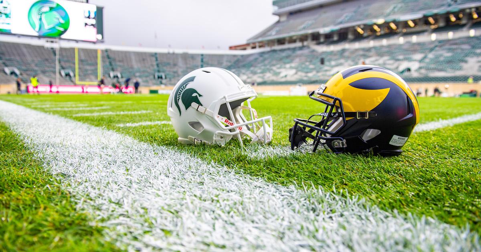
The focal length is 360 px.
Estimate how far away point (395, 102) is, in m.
0.856
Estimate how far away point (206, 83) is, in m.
0.969
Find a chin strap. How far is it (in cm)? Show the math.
Position in the image: (231, 123)
Opposite edges: (193, 103), (269, 139)
Apparent span = √((269 - 193)² + (139 - 103)²) = 84 px
True span ≈ 22.9 cm
Distance from the camera = focal length × true span / apparent span = 360 × 22.9 / 84 = 98.1 cm
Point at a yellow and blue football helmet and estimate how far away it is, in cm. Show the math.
Position in the image: (360, 113)
Opposite edges: (289, 131), (416, 100)
Apparent span = √((416 - 289)² + (131 - 100)²) = 131 px
True span ≈ 31.9 cm
Distance from the camera = focal length × true span / apparent span = 360 × 31.9 / 131 = 87.7 cm
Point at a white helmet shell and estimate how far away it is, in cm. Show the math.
Position in the image: (215, 108)
Opposite edges: (170, 94), (271, 127)
Apparent span = √((271 - 170)² + (127 - 94)²) = 106 px
True span ≈ 29.2 cm
Distance from the camera = focal length × true span / apparent span = 360 × 29.2 / 106 = 99.2 cm
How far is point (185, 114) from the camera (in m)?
0.992
